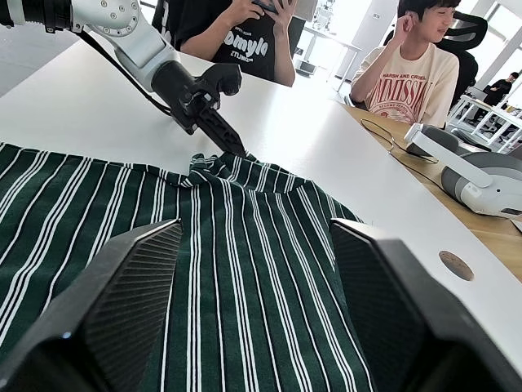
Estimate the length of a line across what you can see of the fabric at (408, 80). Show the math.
Real size ≈ 29.2 cm
Endpoints: (382, 72), (452, 93)
Size in pixels = √((452 − 382)² + (93 − 72)²) = 73 px
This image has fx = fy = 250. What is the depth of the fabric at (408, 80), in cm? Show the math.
Depth = focal length × real size ÷ size in pixels = 250 × 29.2 ÷ 73 = 100.0 cm
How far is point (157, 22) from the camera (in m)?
0.955
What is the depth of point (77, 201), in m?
0.215
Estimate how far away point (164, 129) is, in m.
0.351
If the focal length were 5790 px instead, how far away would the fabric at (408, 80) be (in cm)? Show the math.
Depth = focal length × real size ÷ size in pixels = 5790 × 29.2 ÷ 73 = 2316.0 cm
